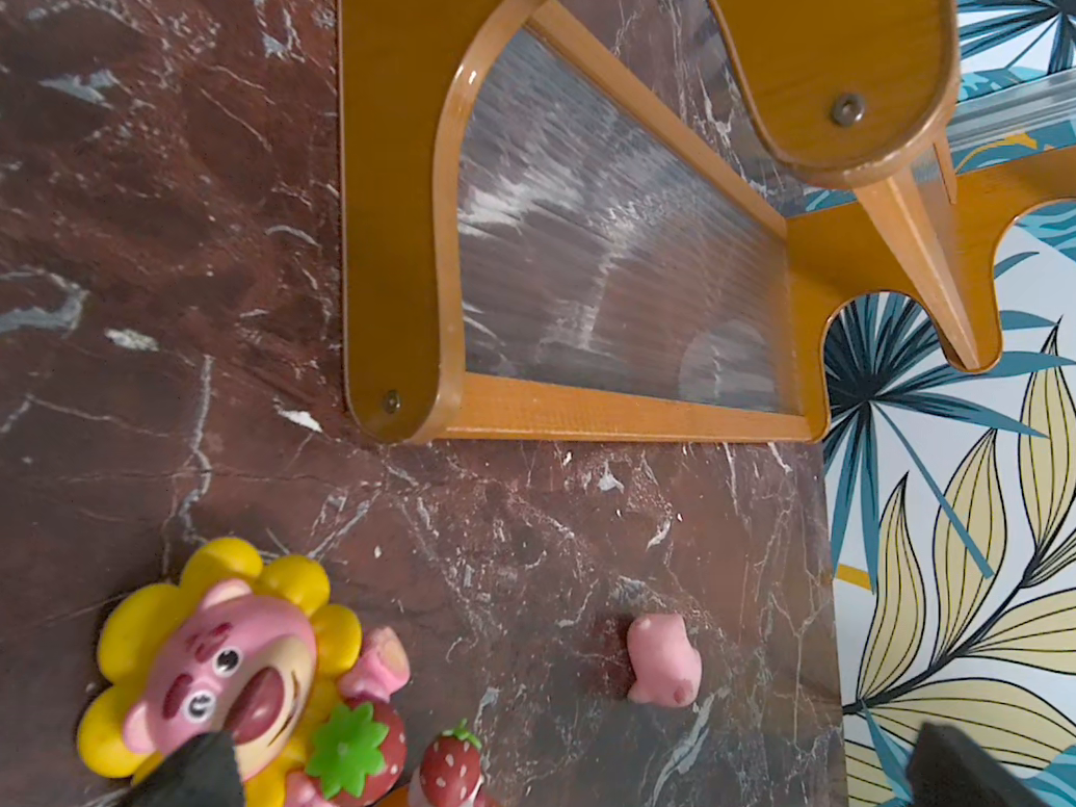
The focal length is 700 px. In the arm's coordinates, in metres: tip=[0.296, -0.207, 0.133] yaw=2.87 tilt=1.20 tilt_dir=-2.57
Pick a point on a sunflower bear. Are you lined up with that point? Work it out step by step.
Sunflower bear: at (222, 678)
Where the gripper would land if lowered vertically: (128, 699)
Gap right in the image ~ 0.012 m
Gap up in the image ~ 0.003 m
Image right, in the arm's axes = (cos(yaw), sin(yaw)) = (cos(2.87), sin(2.87)) = (-0.963, 0.268)
Image up, in the arm's axes = (-sin(yaw), cos(yaw)) = (-0.268, -0.963)
Move = gap right * image right + gap up * image up = 0.012 * (-0.963, 0.268) + 0.003 * (-0.268, -0.963) = (-0.012, 0.000) m
Goal = tip + move = (0.296, -0.207) + (-0.012, 0.000) = (0.284, -0.207) m
Distance to move = sqrt((-0.012)**2 + 0.000**2) = 0.012 m
Lined up (within 0.02 m)? 0.012 < 0.02, so yes
